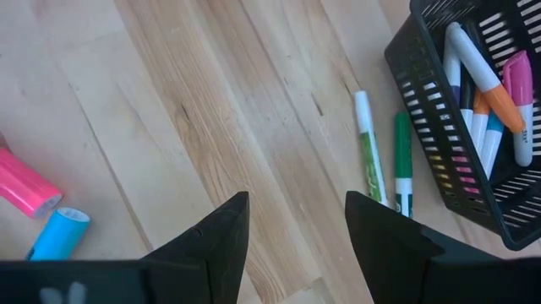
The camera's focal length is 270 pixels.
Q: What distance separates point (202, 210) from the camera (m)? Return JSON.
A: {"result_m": 0.174}
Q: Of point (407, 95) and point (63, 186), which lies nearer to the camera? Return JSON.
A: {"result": "point (63, 186)"}
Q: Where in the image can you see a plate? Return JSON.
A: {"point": null}
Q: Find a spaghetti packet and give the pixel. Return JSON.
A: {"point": null}
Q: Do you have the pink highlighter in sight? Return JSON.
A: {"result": true}
